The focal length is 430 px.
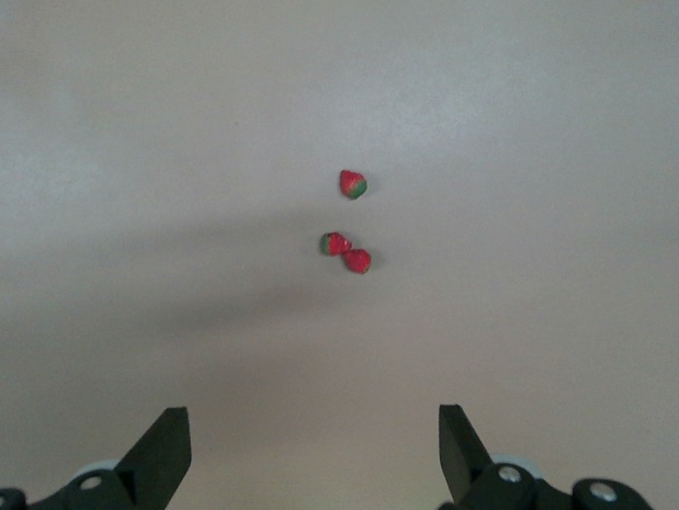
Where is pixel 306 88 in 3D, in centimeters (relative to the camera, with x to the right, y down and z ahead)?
(-4.0, -20.5, 52.2)

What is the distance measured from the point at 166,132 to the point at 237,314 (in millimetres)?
255

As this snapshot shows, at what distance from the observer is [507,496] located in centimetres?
9.5

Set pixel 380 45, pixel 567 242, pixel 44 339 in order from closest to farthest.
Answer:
pixel 380 45, pixel 567 242, pixel 44 339

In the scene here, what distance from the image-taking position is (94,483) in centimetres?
10.3

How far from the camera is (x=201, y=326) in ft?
1.950

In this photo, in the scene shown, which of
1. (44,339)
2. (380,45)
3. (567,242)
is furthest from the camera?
(44,339)

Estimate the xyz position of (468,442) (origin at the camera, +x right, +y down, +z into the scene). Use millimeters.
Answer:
(37, 53, 119)

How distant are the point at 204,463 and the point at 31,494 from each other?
0.919 feet

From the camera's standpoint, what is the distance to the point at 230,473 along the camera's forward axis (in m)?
0.645

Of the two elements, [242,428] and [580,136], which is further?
[242,428]

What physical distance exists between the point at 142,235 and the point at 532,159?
519 millimetres

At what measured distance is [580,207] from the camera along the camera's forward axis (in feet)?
1.796

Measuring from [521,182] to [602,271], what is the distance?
169mm

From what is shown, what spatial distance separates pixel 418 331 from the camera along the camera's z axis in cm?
58.9

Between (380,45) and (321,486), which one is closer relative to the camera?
(380,45)

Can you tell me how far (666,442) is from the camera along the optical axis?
61.9 centimetres

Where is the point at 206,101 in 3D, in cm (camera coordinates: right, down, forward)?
(-16.5, -19.1, 52.8)

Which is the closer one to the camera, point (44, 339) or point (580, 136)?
point (580, 136)

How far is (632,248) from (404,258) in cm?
30.4

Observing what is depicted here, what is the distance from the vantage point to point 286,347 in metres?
0.598

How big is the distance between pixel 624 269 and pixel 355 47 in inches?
17.96

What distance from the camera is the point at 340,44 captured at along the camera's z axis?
511 mm
